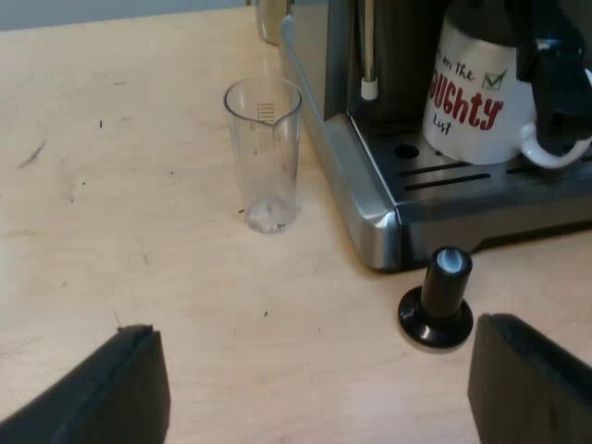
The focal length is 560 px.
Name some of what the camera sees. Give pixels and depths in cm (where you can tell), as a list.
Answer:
- black-knobbed tamper (437, 301): 35.3 cm
- empty clear measuring glass (264, 153)
- white mug (476, 92): 37.3 cm
- steam wand (369, 55): 40.9 cm

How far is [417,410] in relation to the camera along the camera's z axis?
13.61 inches

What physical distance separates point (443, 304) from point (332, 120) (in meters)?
0.186

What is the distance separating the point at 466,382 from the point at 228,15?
523 millimetres

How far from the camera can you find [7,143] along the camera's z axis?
51.9 centimetres

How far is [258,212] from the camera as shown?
0.431 m

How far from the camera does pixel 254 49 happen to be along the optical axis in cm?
63.1

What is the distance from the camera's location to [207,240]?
440mm

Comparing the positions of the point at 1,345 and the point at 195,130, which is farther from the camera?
the point at 195,130

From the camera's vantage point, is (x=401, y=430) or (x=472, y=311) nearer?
(x=401, y=430)

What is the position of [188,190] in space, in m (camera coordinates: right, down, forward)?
(-0.098, -0.039, 0.478)

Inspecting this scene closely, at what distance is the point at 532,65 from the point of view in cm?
26.2

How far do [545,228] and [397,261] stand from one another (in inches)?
4.57

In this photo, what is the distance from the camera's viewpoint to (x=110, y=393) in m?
0.090

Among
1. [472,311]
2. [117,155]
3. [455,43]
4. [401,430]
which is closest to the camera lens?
[401,430]

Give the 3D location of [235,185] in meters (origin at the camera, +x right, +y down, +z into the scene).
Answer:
(-0.059, -0.044, 0.482)

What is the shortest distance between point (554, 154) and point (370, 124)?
0.452 feet

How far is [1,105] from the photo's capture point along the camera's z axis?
21.95 inches
